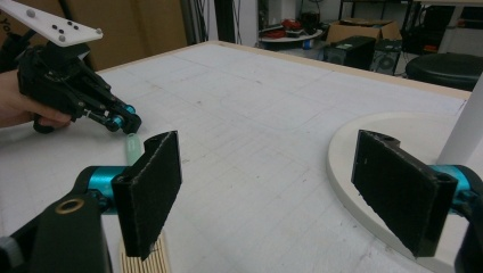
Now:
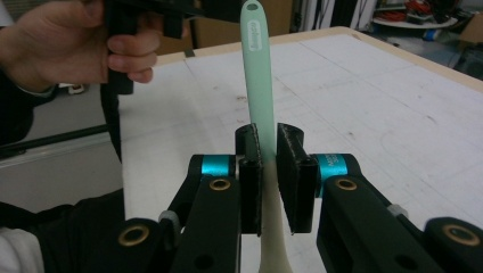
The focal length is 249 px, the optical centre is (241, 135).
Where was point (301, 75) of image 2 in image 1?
[168, 75]
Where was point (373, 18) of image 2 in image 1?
[260, 38]
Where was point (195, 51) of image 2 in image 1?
hidden
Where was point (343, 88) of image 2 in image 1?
[200, 77]
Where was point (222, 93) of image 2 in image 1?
hidden
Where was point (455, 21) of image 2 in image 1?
[320, 31]
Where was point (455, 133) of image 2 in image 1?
[271, 87]
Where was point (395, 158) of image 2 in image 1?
[228, 108]
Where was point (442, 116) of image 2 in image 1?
[266, 79]
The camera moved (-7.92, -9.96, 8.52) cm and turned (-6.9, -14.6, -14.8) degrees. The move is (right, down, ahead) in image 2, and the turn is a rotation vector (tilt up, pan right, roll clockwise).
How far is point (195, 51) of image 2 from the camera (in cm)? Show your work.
Same point in image 1: hidden, so can't triangulate
Estimated depth ≈ 56.0 cm
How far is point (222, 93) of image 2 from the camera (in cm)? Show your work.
Same point in image 1: hidden, so can't triangulate
Estimated depth ≈ 37.8 cm
